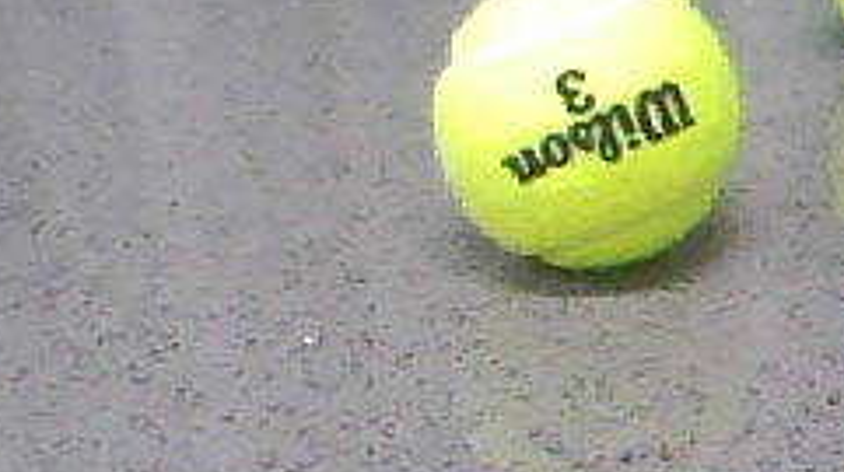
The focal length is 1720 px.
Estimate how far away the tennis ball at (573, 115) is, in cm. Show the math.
Real size ~ 6.5 cm
Edges: (436, 115), (740, 115)
Size in pixels = 740 - 436 = 304 px
Depth = focal length * real size / size in pixels = 1720 * 6.5 / 304 = 36.8 cm
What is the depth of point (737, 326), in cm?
36.1
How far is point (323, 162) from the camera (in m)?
0.463
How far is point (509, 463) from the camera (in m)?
0.310
